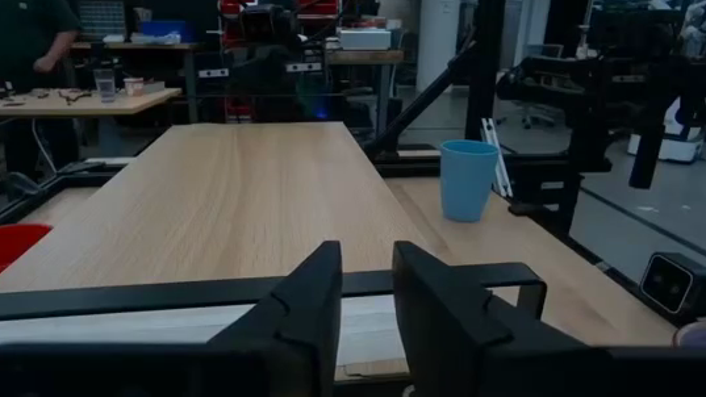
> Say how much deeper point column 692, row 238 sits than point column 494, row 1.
1.81 m
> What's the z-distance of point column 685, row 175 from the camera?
3.59 m
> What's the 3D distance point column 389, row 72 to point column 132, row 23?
2.93 m
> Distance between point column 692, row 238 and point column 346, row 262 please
3.03 m
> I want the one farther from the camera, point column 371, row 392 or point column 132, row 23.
Point column 132, row 23
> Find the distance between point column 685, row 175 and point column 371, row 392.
4.40 m
